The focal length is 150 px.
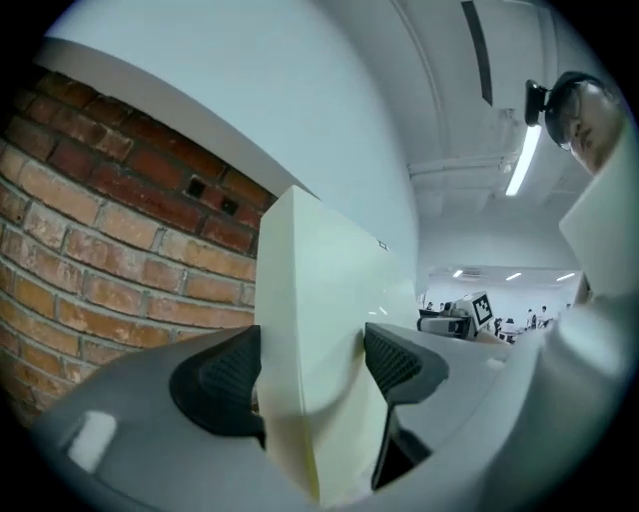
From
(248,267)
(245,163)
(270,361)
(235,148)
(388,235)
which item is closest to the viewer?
(270,361)

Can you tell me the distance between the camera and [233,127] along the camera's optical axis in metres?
0.153

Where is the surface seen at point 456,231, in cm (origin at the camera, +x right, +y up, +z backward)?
(297.4, 49.1, -253.6)

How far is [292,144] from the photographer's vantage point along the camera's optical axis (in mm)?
232

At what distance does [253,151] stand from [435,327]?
42.1 centimetres

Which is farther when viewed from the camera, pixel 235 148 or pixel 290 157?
pixel 290 157

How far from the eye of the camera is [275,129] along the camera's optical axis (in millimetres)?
202

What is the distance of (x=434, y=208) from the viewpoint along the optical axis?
2.615 m

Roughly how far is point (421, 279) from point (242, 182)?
11.333 feet

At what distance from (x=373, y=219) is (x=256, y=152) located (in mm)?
467

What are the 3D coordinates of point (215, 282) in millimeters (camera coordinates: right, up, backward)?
(-210, -58, -270)

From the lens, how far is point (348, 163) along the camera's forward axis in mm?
390

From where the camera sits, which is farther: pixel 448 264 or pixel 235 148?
pixel 448 264

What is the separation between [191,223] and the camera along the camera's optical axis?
231mm

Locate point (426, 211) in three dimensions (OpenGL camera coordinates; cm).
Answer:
(237.2, 93.7, -280.2)

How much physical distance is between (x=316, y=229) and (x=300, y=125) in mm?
277

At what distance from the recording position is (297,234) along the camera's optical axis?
9.2 centimetres

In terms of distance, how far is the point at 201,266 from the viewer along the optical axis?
0.817 ft

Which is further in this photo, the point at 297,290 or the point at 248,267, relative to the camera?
the point at 248,267

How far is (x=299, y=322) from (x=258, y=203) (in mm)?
334

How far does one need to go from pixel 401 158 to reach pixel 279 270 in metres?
1.769

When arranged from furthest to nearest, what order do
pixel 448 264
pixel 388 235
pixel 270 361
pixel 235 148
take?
pixel 448 264 → pixel 388 235 → pixel 235 148 → pixel 270 361

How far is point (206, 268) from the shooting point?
0.842ft
